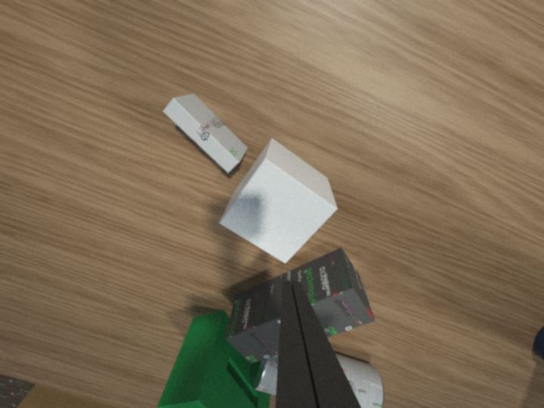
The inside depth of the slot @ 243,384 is 0.4 inches.
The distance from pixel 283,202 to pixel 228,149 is 1.9 inches.
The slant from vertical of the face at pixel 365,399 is 48 deg.
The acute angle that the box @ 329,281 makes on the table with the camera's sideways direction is 33 deg.
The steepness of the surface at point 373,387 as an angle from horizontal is 68 deg.
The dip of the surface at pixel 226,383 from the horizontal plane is 90 deg.
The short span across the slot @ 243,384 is 0.5 inches.
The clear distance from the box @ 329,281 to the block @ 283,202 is 1.8 inches.
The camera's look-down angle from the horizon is 63 deg.
